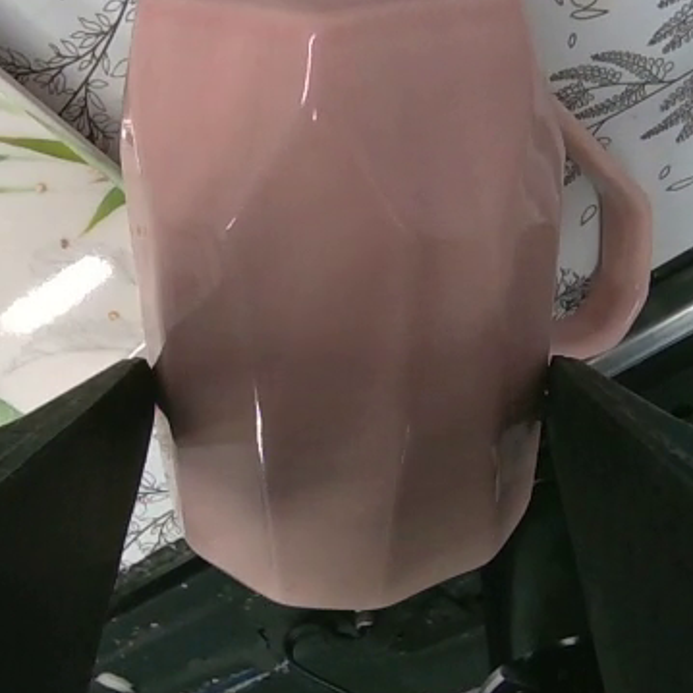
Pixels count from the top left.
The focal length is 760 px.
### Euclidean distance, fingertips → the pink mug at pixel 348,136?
Around 58 millimetres to the pink mug at pixel 348,136.

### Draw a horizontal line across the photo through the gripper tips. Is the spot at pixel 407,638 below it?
Yes.

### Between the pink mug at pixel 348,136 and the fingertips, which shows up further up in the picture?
The pink mug at pixel 348,136 is further up in the picture.

